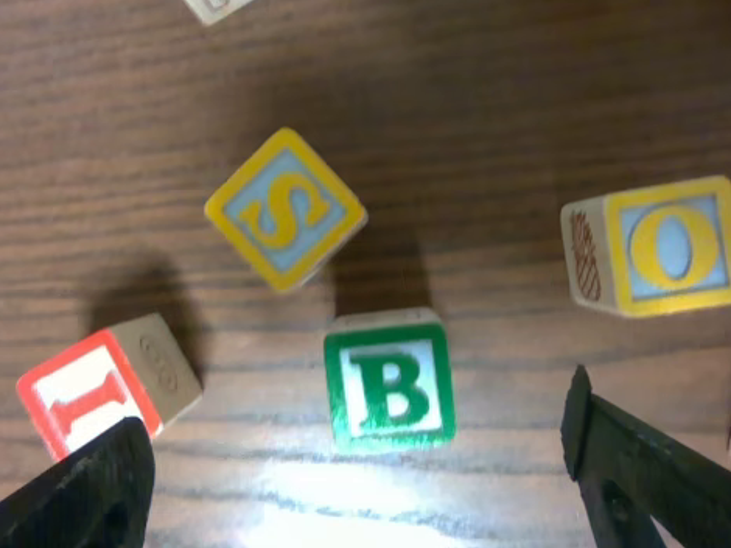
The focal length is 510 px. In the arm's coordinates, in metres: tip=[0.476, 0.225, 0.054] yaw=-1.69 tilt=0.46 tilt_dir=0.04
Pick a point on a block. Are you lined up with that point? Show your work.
Block: at (283, 209)
Where the gripper would land: (355, 417)
Error right in the image: about -0.018 m
Error up in the image: about 0.050 m
Image right, in the arm's axes = (cos(yaw), sin(yaw)) = (cos(-1.69), sin(-1.69)) = (-0.119, -0.993)
Image up, in the arm's axes = (-sin(yaw), cos(yaw)) = (0.993, -0.119)
Move = error right * image right + error up * image up = -0.018 * (-0.119, -0.993) + 0.050 * (0.993, -0.119) = (0.052, 0.012) m
Goal = tip + move = (0.476, 0.225) + (0.052, 0.012) = (0.528, 0.237) m
Length of the move = sqrt(0.052^2 + 0.012^2) = 0.053 m
Lined up (within 0.02 m)? 0.053 >= 0.02, so no
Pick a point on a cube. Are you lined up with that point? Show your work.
Cube: at (388, 366)
Where the gripper would land: (355, 417)
Error right in the image: about 0.008 m
Error up in the image: about 0.013 m
Image right, in the arm's axes = (cos(yaw), sin(yaw)) = (cos(-1.69), sin(-1.69)) = (-0.119, -0.993)
Image up, in the arm's axes = (-sin(yaw), cos(yaw)) = (0.993, -0.119)
Move = error right * image right + error up * image up = 0.008 * (-0.119, -0.993) + 0.013 * (0.993, -0.119) = (0.012, -0.009) m
Goal = tip + move = (0.476, 0.225) + (0.012, -0.009) = (0.488, 0.216) m
Length of the move = sqrt(0.012^2 + (-0.009)^2) = 0.015 m
Lined up (within 0.02 m)? 0.015 < 0.02, so yes
